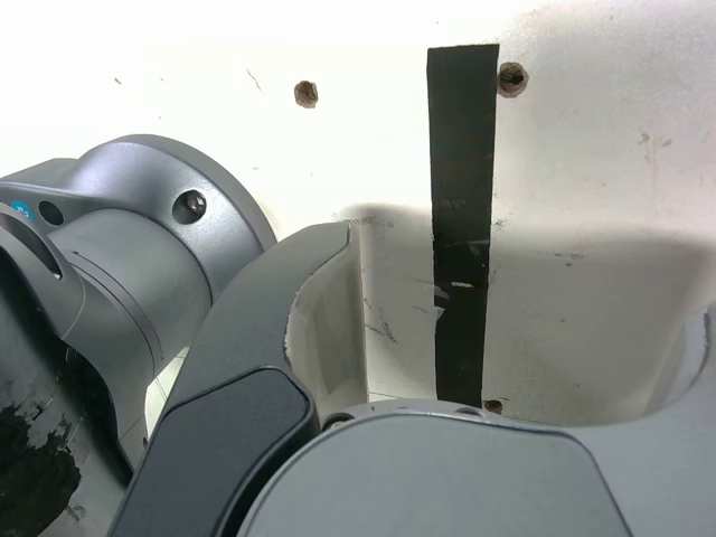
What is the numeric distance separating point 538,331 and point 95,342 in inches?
6.01

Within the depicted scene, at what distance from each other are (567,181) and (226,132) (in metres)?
0.120

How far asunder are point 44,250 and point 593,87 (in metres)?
0.155

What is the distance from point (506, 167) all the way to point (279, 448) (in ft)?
0.369

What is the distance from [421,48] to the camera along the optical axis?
5.05 inches

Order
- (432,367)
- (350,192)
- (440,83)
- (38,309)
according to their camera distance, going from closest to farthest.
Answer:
(38,309) → (440,83) → (350,192) → (432,367)

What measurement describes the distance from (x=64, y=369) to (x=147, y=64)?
11.0cm

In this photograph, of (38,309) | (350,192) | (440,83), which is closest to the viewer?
(38,309)

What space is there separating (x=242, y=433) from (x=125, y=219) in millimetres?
126

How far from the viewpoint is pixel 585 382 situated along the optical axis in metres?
0.173

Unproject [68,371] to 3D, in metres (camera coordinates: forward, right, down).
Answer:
(0.124, -0.082, 0.029)

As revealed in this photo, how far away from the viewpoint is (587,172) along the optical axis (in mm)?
132

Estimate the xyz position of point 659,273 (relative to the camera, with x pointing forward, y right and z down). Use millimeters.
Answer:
(141, 99, 1)

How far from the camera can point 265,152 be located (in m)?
0.163

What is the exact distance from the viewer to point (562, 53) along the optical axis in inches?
4.65

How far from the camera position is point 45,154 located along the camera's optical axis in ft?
0.654

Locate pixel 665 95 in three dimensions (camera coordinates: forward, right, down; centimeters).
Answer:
(11.6, 8.3, -4.7)

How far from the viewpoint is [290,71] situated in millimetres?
144

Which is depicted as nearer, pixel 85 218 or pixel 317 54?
pixel 317 54

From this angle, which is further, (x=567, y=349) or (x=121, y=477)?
(x=567, y=349)

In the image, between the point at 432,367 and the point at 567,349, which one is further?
the point at 432,367

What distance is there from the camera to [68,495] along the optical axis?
0.123m

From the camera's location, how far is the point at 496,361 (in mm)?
182
